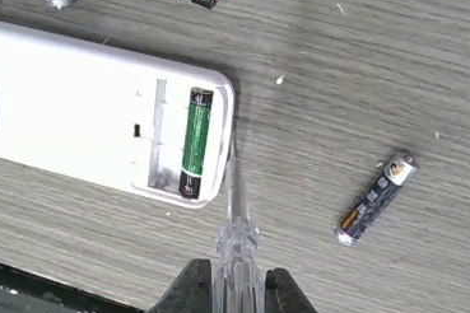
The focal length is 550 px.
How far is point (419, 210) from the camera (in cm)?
21.7
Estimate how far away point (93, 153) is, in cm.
22.0
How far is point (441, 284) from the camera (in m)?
0.229
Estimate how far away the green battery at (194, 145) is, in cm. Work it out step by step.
Real span ≈ 4.4 cm
Opposite edges: (187, 198), (202, 89)
Span in the image = √((202 − 187)² + (198 − 89)²) = 110 px
Depth = focal length × real span ÷ span in the image = 550 × 4.4 ÷ 110 = 22.0 cm
